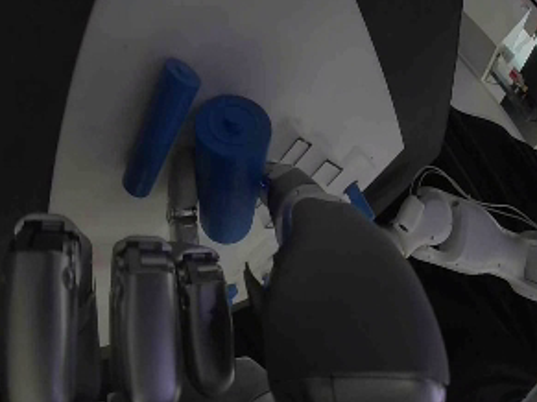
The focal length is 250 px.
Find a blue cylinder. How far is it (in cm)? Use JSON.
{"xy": [176, 87], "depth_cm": 8.0}
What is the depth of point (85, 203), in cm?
11.2
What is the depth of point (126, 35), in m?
0.070
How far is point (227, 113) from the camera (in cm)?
10.1
